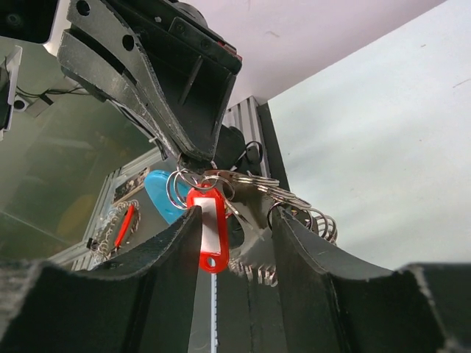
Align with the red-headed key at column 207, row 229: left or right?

left

